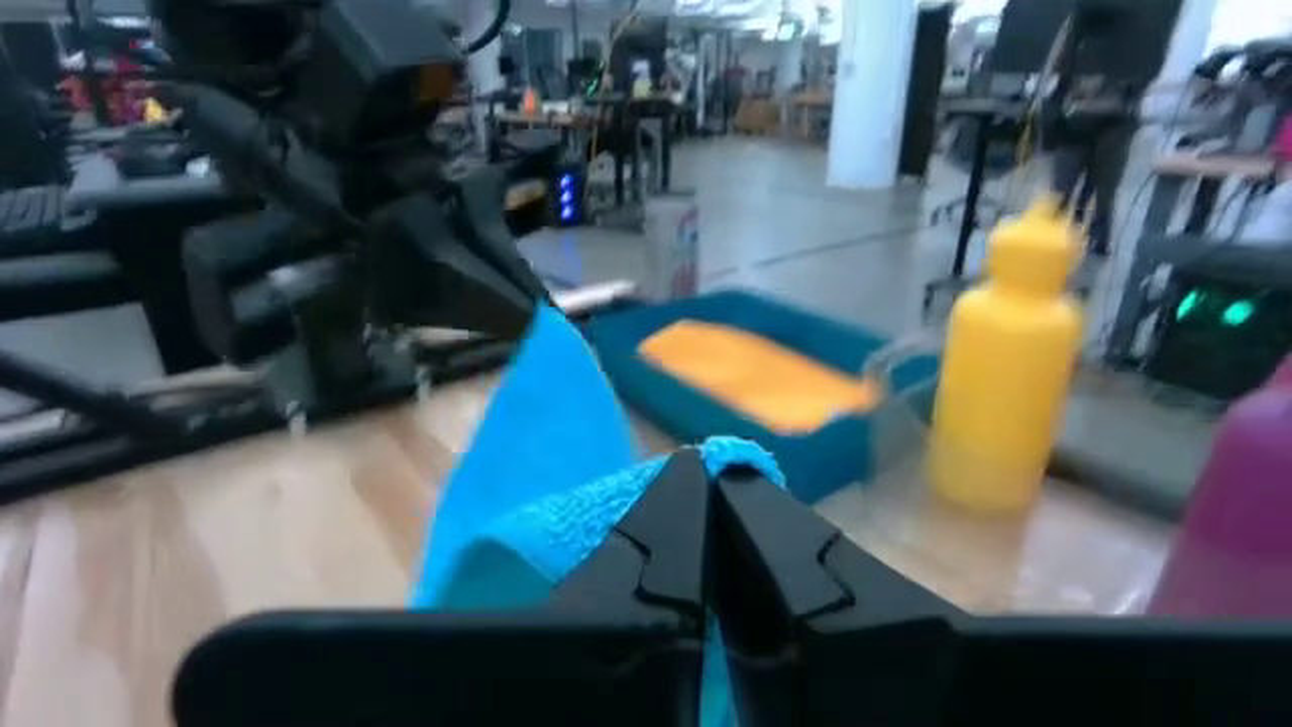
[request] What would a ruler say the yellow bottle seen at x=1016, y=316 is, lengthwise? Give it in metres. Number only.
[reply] 0.194
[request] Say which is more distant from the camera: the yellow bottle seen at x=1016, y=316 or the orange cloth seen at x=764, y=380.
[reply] orange cloth
